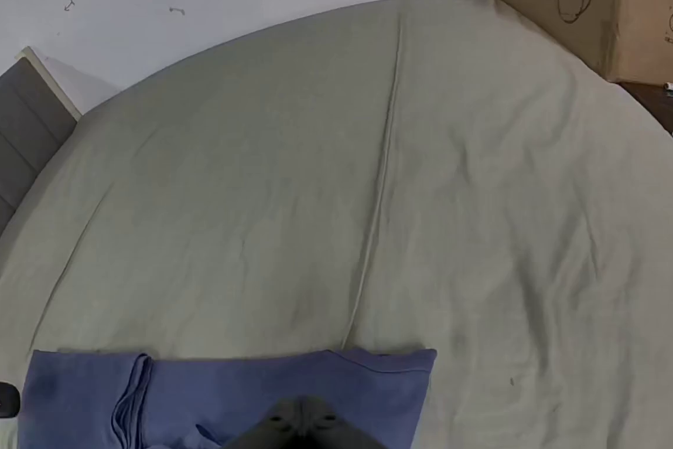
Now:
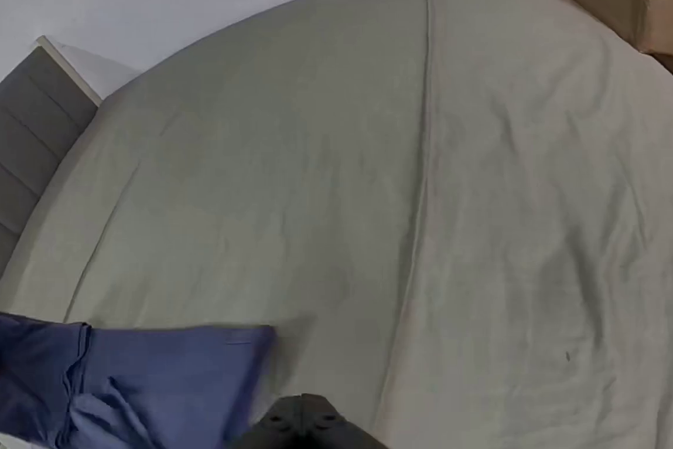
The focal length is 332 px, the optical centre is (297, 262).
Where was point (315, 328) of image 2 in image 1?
[267, 351]
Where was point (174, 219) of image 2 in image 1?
[142, 241]
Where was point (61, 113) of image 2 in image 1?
[41, 126]
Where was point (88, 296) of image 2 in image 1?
[57, 314]
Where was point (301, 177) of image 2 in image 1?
[262, 205]
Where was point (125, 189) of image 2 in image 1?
[97, 208]
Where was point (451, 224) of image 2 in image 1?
[401, 253]
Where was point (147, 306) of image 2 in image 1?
[112, 324]
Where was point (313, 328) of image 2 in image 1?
[264, 351]
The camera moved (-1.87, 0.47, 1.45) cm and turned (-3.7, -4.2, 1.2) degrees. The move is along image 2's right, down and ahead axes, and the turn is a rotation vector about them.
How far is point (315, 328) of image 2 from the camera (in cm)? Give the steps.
In image 1: (267, 351)
Lens distortion: small
Without the rotation = (267, 351) rotated by (3.7, 4.2, -1.2) degrees = (293, 328)
Parallax in x = 293 − 315 = -22 px
Pixels from centre = 293 − 297 = -4 px
Depth = (focal length × move right − pixels from centre × move ahead) / parallax = (332 × (-1.87) − (-4) × 1.45) / (-22) = (-620.84 − (-5.8)) / (-22) = -615.04 / (-22) = 28.0 cm
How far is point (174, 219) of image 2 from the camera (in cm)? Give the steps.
In image 1: (142, 241)
Lens distortion: too large to triangulate
Depth ≈ 42.3 cm
